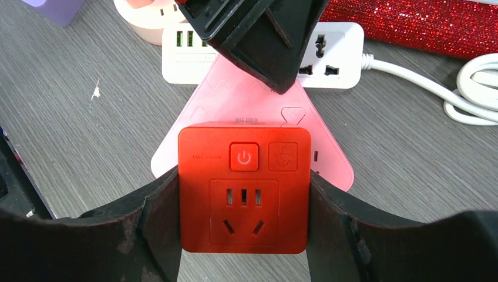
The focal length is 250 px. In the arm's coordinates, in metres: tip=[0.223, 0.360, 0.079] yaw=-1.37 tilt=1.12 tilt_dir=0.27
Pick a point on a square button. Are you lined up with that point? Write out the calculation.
Square button: at (244, 157)
Spot straight below the gripper: (245, 170)
Error right in the image ≈ 0.005 m
Error up in the image ≈ 0.001 m
Image right, in the arm's axes = (cos(yaw), sin(yaw)) = (cos(-1.37), sin(-1.37)) = (0.199, -0.980)
Image up, in the arm's axes = (-sin(yaw), cos(yaw)) = (0.980, 0.199)
Move = error right × image right + error up × image up = 0.005 × (0.199, -0.980) + 0.001 × (0.980, 0.199) = (0.002, -0.005) m
Goal = tip + move = (0.223, 0.360) + (0.002, -0.005) = (0.225, 0.355) m
Distance to move = √(0.002² + (-0.005)²) = 0.005 m
Lined up (within 0.02 m)? 0.005 < 0.02, so yes
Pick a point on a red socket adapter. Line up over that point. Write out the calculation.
Red socket adapter: at (244, 188)
Spot straight below the gripper: (245, 170)
Error right in the image ≈ 0.005 m
Error up in the image ≈ -0.012 m
Image right, in the arm's axes = (cos(yaw), sin(yaw)) = (cos(-1.37), sin(-1.37)) = (0.199, -0.980)
Image up, in the arm's axes = (-sin(yaw), cos(yaw)) = (0.980, 0.199)
Move = error right × image right + error up × image up = 0.005 × (0.199, -0.980) + (-0.012) × (0.980, 0.199) = (-0.011, -0.007) m
Goal = tip + move = (0.223, 0.360) + (-0.011, -0.007) = (0.212, 0.353) m
Distance to move = √((-0.011)² + (-0.007)²) = 0.013 m
Lined up already (within 0.02 m)? 0.013 < 0.02, so yes
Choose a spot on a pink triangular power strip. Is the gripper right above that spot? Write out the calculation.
Pink triangular power strip: at (229, 103)
Spot straight below the gripper: (245, 170)
Error right in the image ≈ -0.015 m
Error up in the image ≈ 0.049 m
Image right, in the arm's axes = (cos(yaw), sin(yaw)) = (cos(-1.37), sin(-1.37)) = (0.199, -0.980)
Image up, in the arm's axes = (-sin(yaw), cos(yaw)) = (0.980, 0.199)
Move = error right × image right + error up × image up = -0.015 × (0.199, -0.980) + 0.049 × (0.980, 0.199) = (0.045, 0.024) m
Goal = tip + move = (0.223, 0.360) + (0.045, 0.024) = (0.268, 0.384) m
Distance to move = √(0.045² + 0.024²) = 0.051 m
Lined up (within 0.02 m)? 0.051 ≥ 0.02, so no
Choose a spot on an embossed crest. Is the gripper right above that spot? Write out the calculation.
Embossed crest: at (282, 156)
Spot straight below the gripper: (245, 170)
Error right in the image ≈ 0.022 m
Error up in the image ≈ 0.002 m
Image right, in the arm's axes = (cos(yaw), sin(yaw)) = (cos(-1.37), sin(-1.37)) = (0.199, -0.980)
Image up, in the arm's axes = (-sin(yaw), cos(yaw)) = (0.980, 0.199)
Move = error right × image right + error up × image up = 0.022 × (0.199, -0.980) + 0.002 × (0.980, 0.199) = (0.006, -0.021) m
Goal = tip + move = (0.223, 0.360) + (0.006, -0.021) = (0.229, 0.339) m
Distance to move = √(0.006² + (-0.021)²) = 0.022 m
Lined up (within 0.02 m)? 0.022 ≥ 0.02, so no
